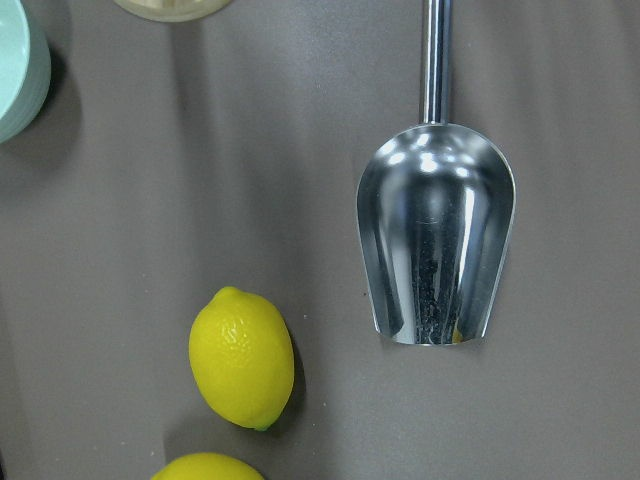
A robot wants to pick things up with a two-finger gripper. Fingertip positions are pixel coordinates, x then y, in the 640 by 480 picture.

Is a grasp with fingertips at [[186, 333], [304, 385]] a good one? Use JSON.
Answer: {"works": true}

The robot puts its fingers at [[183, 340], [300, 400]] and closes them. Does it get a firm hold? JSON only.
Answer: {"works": true}

